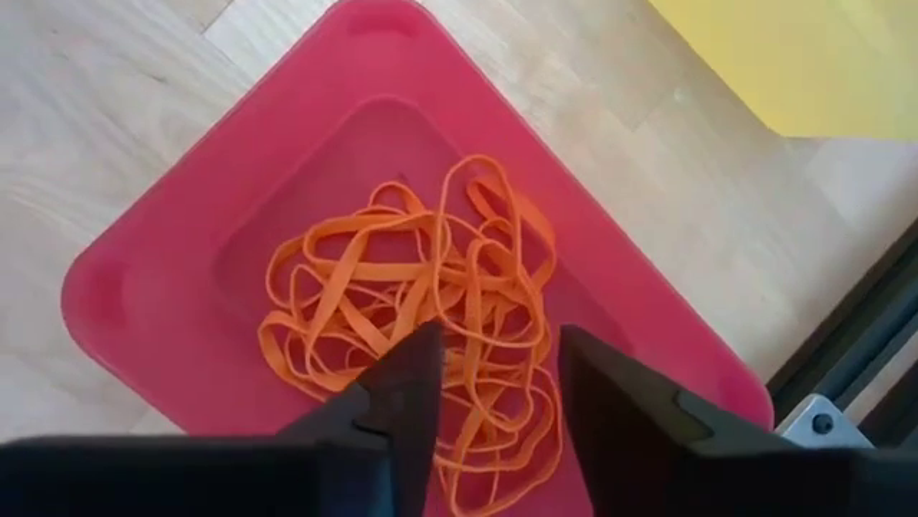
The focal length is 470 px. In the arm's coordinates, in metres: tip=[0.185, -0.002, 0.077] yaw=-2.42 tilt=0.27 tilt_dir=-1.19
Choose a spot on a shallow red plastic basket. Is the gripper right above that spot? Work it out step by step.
Shallow red plastic basket: pixel (375, 106)
Spot straight below the gripper: (474, 294)
Error right in the picture ≈ -0.036 m
Error up in the picture ≈ 0.071 m
Picture right, in the arm's axes = (cos(yaw), sin(yaw)) = (cos(-2.42), sin(-2.42)) = (-0.751, -0.661)
Picture up, in the arm's axes = (-sin(yaw), cos(yaw)) = (0.661, -0.751)
Move = error right × picture right + error up × picture up = -0.036 × (-0.751, -0.661) + 0.071 × (0.661, -0.751) = (0.074, -0.030) m
New position = tip + move = (0.185, -0.002) + (0.074, -0.030) = (0.259, -0.032) m
Distance to move = √(0.074² + (-0.030)²) = 0.080 m
Lined up (within 0.02 m)? 0.080 ≥ 0.02, so no
